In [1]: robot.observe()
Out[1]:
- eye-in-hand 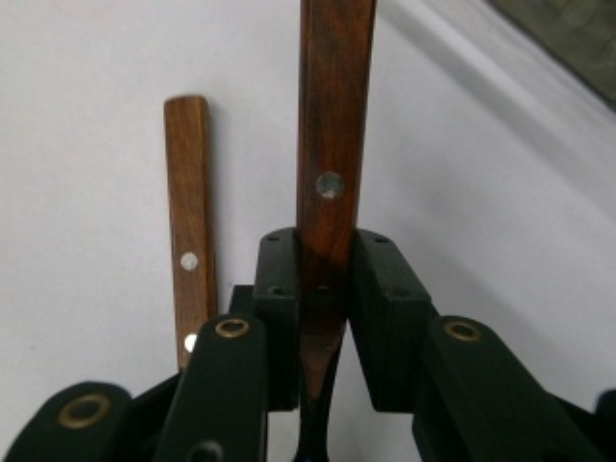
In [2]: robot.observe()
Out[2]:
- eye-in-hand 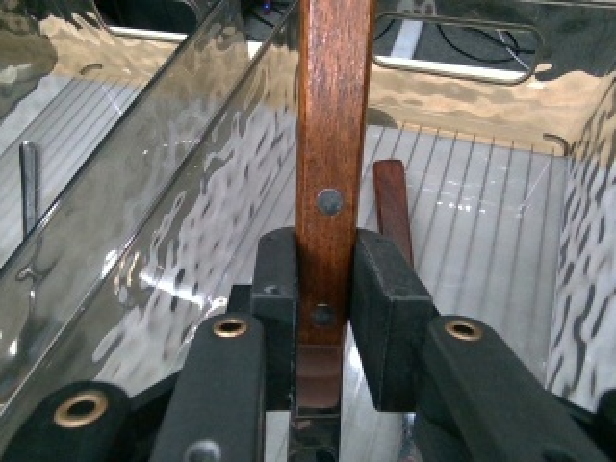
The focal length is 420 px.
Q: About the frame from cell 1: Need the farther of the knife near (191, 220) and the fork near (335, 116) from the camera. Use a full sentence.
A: Seen from the camera, of the knife near (191, 220) and the fork near (335, 116) the further one is the knife.
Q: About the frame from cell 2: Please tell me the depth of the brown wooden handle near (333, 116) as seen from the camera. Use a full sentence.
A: The camera's distance to the brown wooden handle near (333, 116) comes out to 3.3 inches.
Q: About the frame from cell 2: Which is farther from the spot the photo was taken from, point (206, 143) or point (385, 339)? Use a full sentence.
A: Between point (206, 143) and point (385, 339), the one lying at greater depth is point (206, 143).
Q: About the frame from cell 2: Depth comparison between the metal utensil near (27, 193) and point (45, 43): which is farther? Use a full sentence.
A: Checking the metal utensil near (27, 193) against point (45, 43), the farther from the camera turns out to be point (45, 43).
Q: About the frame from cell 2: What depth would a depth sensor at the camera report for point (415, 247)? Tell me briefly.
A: In camera coordinates, point (415, 247) has a depth of 8.3 inches.
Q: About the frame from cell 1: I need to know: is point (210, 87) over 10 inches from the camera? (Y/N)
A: N
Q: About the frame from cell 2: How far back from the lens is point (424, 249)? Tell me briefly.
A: Point (424, 249) has a depth from the camera of 8.2 inches.
